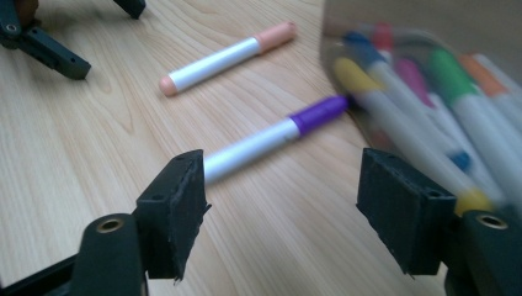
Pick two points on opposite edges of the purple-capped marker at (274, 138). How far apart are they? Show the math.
Physical size ≈ 1.4 cm
Edges: (269, 127), (278, 147)
Size in the image = √((278 − 269)² + (147 − 127)²) = 22 px
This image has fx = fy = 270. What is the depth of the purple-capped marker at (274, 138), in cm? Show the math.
Depth = focal length × physical size ÷ size in the image = 270 × 1.4 ÷ 22 = 17.2 cm
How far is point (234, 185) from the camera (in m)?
0.17
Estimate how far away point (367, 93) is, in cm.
17.4
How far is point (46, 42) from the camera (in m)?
0.19
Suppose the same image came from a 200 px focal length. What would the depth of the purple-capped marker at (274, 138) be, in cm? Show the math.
Depth = focal length × physical size ÷ size in the image = 200 × 1.4 ÷ 22 = 12.7 cm
